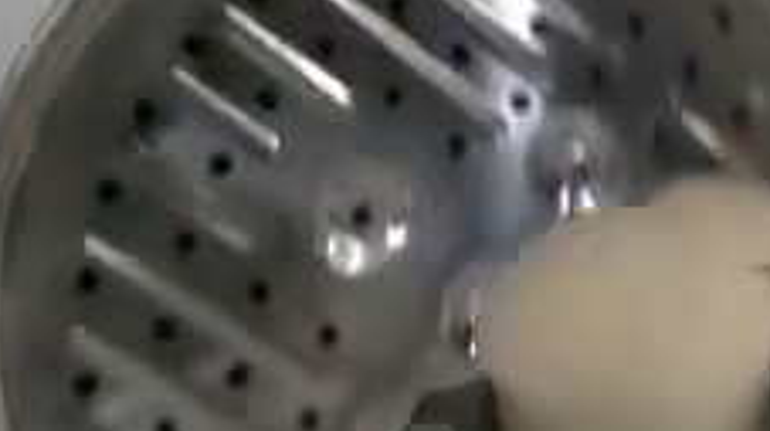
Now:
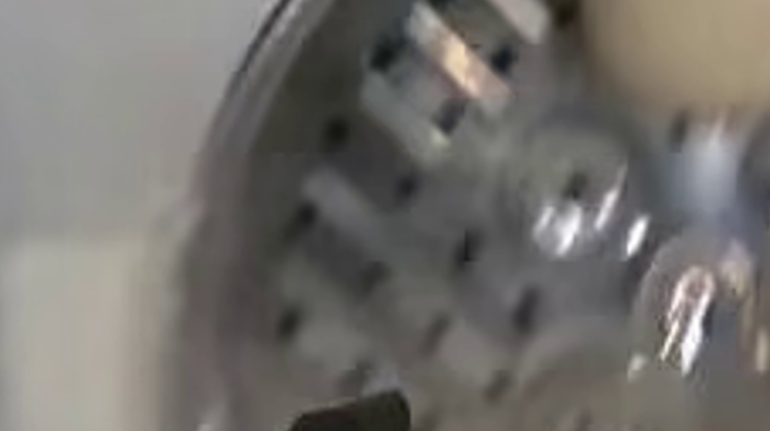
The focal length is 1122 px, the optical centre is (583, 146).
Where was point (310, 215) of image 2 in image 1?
[91, 280]
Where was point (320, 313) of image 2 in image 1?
[114, 374]
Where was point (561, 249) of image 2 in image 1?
[358, 273]
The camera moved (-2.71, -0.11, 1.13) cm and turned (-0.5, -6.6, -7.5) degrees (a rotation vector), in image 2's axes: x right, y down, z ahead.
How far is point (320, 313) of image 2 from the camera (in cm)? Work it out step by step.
Match in image 1: (114, 374)
Lens distortion: small
With the camera's turn undone = (114, 374) rotated by (0.5, 6.6, 7.5) degrees = (236, 302)
Shift in x = 236 - 320 = -84 px
Pixels from centre = 236 - 583 = -347 px
Depth = (focal length × move right - pixels from centre × move ahead) / shift = (1122 × (-2.71) - (-347) × 1.13) / (-84) = (-3040.62 - (-392.11)) / (-84) = -2648.51 / (-84) = 31.5 cm
